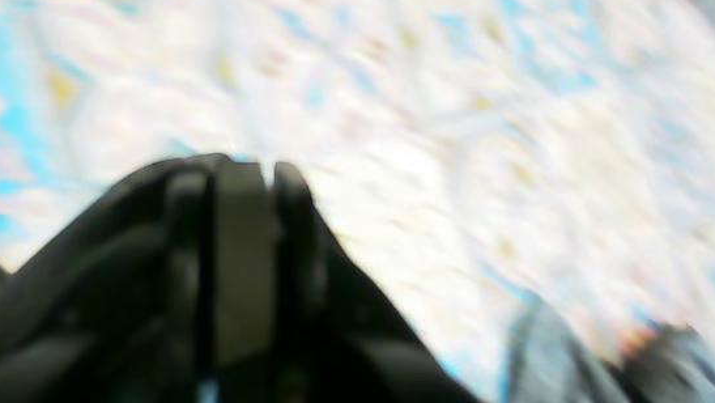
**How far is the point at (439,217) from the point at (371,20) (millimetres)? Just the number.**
95

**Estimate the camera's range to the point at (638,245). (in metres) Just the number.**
0.428

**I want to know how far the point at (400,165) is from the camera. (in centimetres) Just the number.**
32.3

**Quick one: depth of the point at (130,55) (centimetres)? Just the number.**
24.8

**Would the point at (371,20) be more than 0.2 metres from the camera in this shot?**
yes

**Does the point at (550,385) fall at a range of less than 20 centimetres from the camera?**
no

